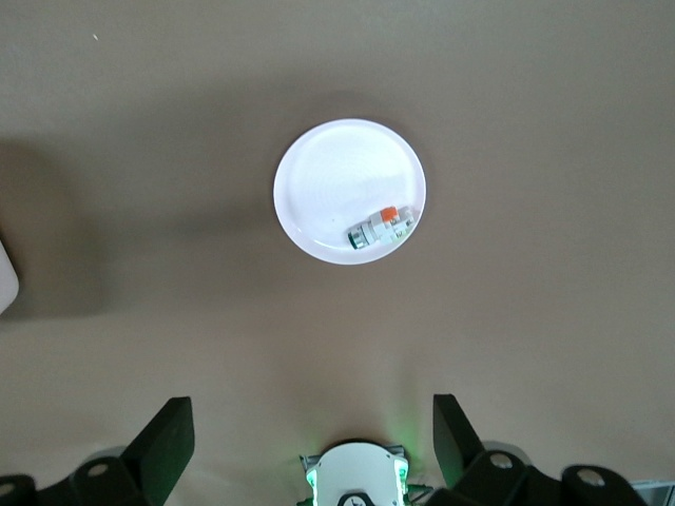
The range from the camera to the plate located at [327, 185] is 50.0 centimetres.
The camera sees the surface at [627, 211] at a depth of 52.8 centimetres.
In this photo, of the surface at [610, 375] and the surface at [610, 226], the one closer to the camera is the surface at [610, 226].
The camera is separated from the surface at [186, 305] by 58.1 centimetres.
Seen from the camera, the surface at [303, 315] lies at a depth of 59.3 centimetres.
The distance of the plate located at [327, 185] from the surface at [465, 400] is about 43.8 centimetres.
From the viewpoint of this photo, the surface at [520, 396] is 68.1 centimetres away.
